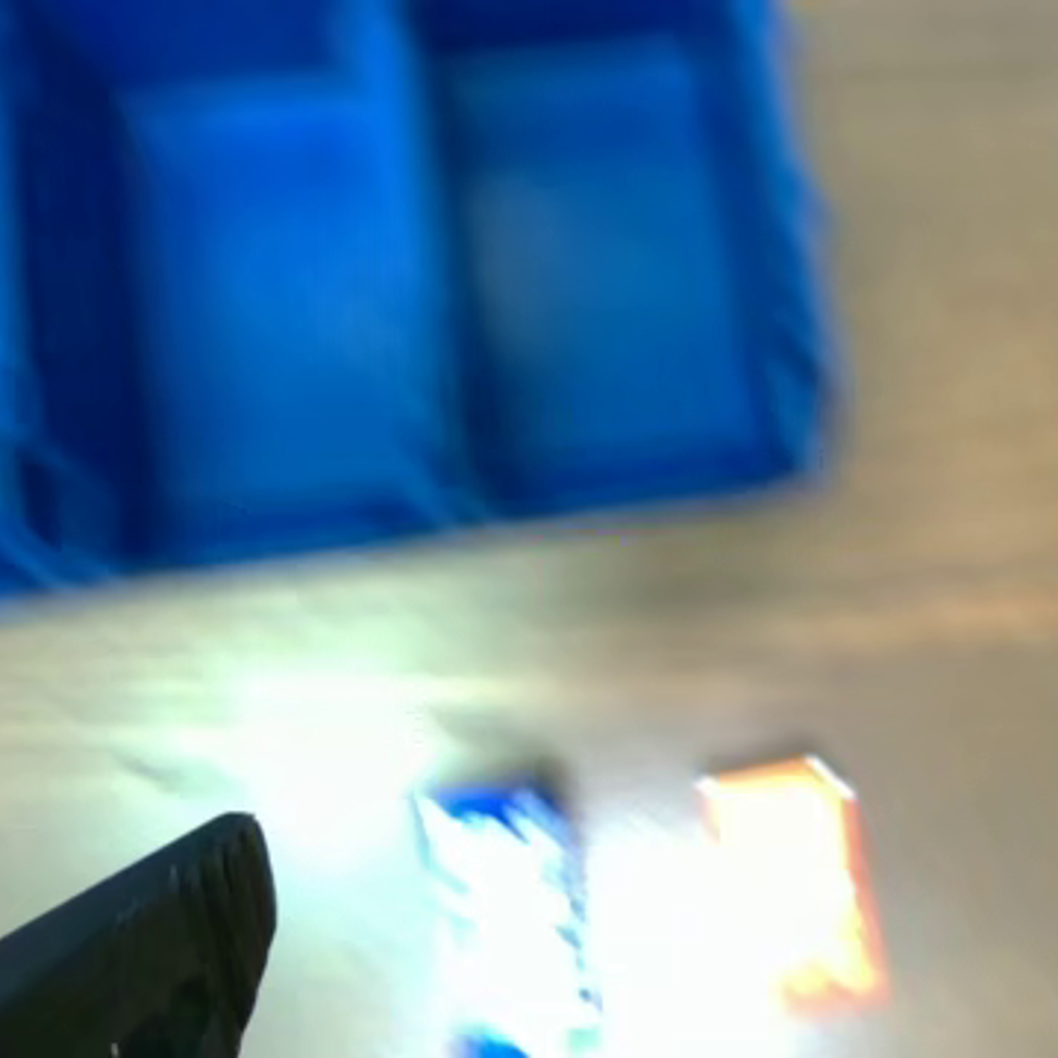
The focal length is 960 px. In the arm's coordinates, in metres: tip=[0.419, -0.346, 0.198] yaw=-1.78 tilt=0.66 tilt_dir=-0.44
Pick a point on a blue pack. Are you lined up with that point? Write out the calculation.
Blue pack: at (515, 900)
Going straight down, the gripper lands at: (577, 760)
Error right in the image: about -0.016 m
Error up in the image: about -0.038 m
Image right, in the arm's axes = (cos(yaw), sin(yaw)) = (cos(-1.78), sin(-1.78)) = (-0.208, -0.978)
Image up, in the arm's axes = (-sin(yaw), cos(yaw)) = (0.978, -0.208)
Move = error right * image right + error up * image up = -0.016 * (-0.208, -0.978) + (-0.038) * (0.978, -0.208) = (-0.034, 0.024) m
Target = tip + move = (0.419, -0.346) + (-0.034, 0.024) = (0.385, -0.322) m
Distance to move = sqrt((-0.034)^2 + 0.024^2) = 0.042 m
Lined up (within 0.02 m)? 0.042 >= 0.02, so no
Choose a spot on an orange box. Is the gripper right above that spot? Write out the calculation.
Orange box: at (794, 865)
Going straight down, the gripper lands at: (577, 760)
Error right in the image: about 0.068 m
Error up in the image: about -0.031 m
Image right, in the arm's axes = (cos(yaw), sin(yaw)) = (cos(-1.78), sin(-1.78)) = (-0.208, -0.978)
Image up, in the arm's axes = (-sin(yaw), cos(yaw)) = (0.978, -0.208)
Move = error right * image right + error up * image up = 0.068 * (-0.208, -0.978) + (-0.031) * (0.978, -0.208) = (-0.044, -0.060) m
Target = tip + move = (0.419, -0.346) + (-0.044, -0.060) = (0.375, -0.406) m
Distance to move = sqrt((-0.044)^2 + (-0.060)^2) = 0.074 m
Lined up (within 0.02 m)? 0.074 >= 0.02, so no
